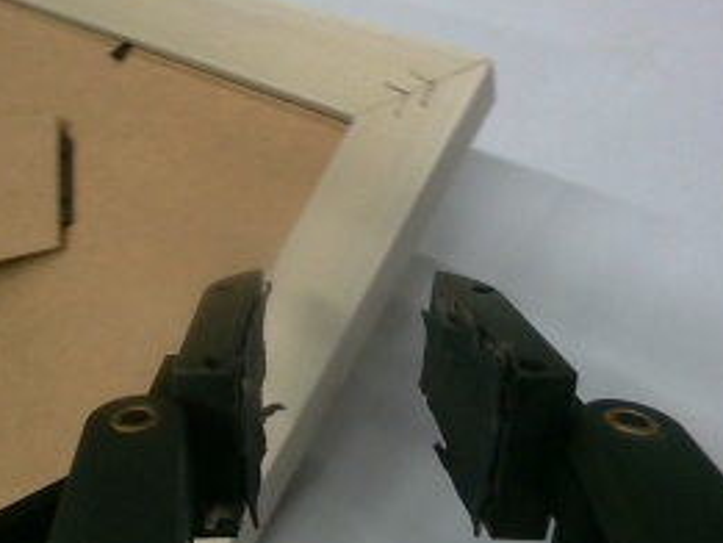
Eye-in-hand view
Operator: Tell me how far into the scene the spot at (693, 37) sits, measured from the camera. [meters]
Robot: It's about 0.228 meters away.
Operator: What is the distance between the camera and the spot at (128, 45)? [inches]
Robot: I'd estimate 6.7 inches.
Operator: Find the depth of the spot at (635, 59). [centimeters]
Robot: Roughly 22.6 centimeters from the viewpoint.
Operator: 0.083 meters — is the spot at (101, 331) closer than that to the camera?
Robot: No
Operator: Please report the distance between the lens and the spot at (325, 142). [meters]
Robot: About 0.149 meters.
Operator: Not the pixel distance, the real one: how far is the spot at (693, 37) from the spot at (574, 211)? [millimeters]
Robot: Roughly 86 millimeters.
